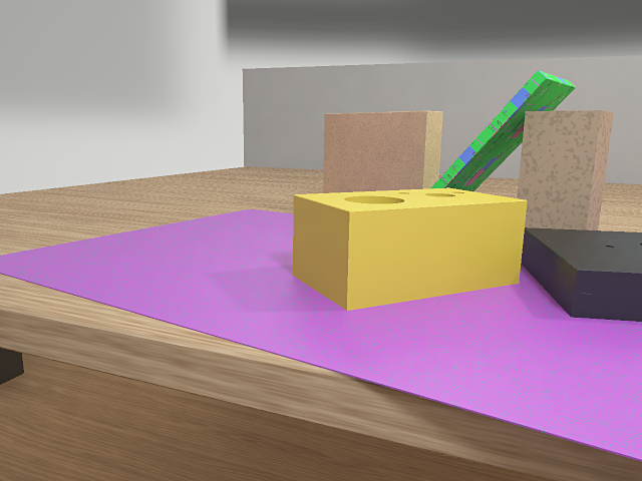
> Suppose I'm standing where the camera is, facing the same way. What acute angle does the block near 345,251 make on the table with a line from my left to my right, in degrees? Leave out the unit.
26
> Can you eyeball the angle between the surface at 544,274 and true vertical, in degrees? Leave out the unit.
0
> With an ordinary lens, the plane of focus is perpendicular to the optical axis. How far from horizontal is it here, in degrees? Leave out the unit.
78
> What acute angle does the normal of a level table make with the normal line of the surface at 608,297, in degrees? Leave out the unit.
90
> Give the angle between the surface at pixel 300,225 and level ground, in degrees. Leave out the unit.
90
